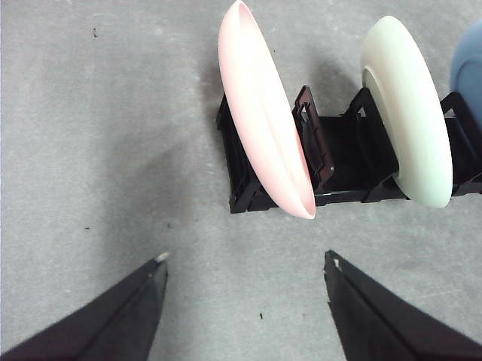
the blue plate at (465, 71) sideways correction: 258 millimetres to the right.
pre-approach fingertip alignment for the pink plate at (258, 103): 7 millimetres to the right, then 39 millimetres up.
the blue plate at (465, 71) depth value: 405 millimetres.
